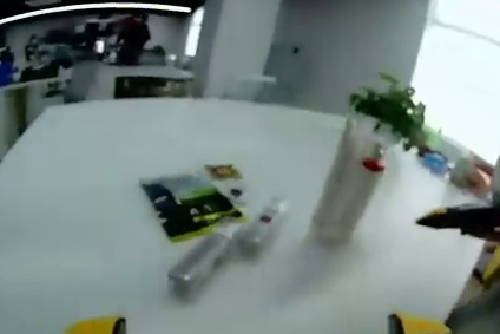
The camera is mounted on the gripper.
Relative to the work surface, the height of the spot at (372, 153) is 142mm.
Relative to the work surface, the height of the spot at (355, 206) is 60mm.
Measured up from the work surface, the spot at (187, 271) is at 27mm.
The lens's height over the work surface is 218mm.
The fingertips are 110mm off the work surface.
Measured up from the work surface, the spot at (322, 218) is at 43mm.
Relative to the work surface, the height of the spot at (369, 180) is 107mm.
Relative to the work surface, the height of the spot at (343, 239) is 0mm.
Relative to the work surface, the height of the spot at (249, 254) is 0mm.
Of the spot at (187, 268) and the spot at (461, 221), the spot at (461, 221) is higher.
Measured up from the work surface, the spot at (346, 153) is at 140mm.
